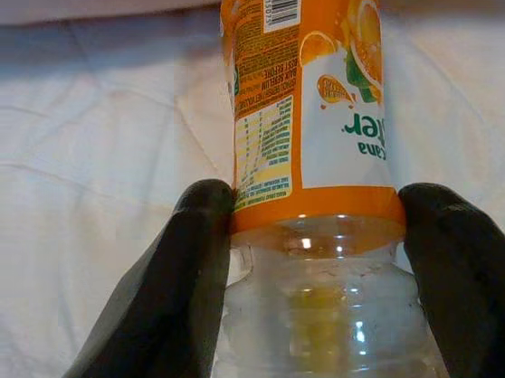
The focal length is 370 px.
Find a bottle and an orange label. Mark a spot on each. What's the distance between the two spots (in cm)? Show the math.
Bottle: pixel (322, 309), depth ≈ 8.4 cm
Orange label: pixel (300, 15), depth ≈ 10.1 cm
Gap in the image plane ≈ 7.4 cm
Depth gap = 10.1 − 8.4 = 1.7 cm
Distance = √(gap in the image plane² + depth gap²) = √(7.4² + 1.7²) = 7.6 cm
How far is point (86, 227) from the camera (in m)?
0.14
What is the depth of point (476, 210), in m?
0.08
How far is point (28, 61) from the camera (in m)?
0.17
